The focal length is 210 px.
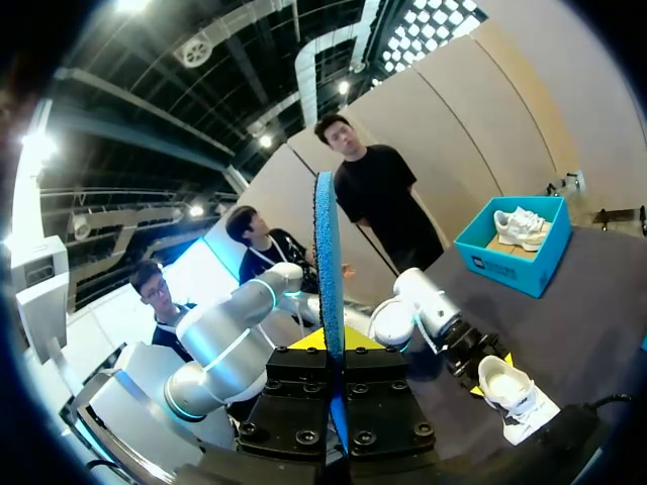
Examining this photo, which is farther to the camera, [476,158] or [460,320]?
[476,158]

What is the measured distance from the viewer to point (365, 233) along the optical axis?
1.66 metres

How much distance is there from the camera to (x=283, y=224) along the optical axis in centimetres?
178.5

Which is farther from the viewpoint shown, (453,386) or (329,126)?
(329,126)

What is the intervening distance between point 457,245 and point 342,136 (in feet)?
2.63

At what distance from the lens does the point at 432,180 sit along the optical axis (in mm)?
1743

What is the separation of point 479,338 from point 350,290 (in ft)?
4.99

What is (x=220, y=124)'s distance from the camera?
3962 mm

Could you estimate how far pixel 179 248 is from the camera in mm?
4775

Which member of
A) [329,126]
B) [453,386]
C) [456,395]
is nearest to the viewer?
[456,395]

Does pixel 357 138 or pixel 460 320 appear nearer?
pixel 460 320

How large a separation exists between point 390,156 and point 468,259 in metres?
0.78

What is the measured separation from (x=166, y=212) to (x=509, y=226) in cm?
679.3

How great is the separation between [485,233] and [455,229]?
1279 mm

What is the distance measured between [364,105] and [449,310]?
1831 millimetres

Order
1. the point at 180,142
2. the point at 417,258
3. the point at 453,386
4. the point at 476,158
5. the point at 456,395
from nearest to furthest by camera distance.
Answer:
1. the point at 456,395
2. the point at 453,386
3. the point at 417,258
4. the point at 476,158
5. the point at 180,142

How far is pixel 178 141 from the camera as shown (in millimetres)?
3313

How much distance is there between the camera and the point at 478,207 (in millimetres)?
1750

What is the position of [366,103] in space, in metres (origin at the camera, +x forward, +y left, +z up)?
(1.576, -0.254, 1.297)

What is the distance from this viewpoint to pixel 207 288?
62.88 inches

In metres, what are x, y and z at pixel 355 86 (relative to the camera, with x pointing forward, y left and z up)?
(4.618, -0.477, 4.470)

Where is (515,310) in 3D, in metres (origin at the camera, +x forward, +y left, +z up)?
(0.431, -0.504, -0.177)

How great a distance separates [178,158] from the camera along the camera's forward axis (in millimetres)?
3640
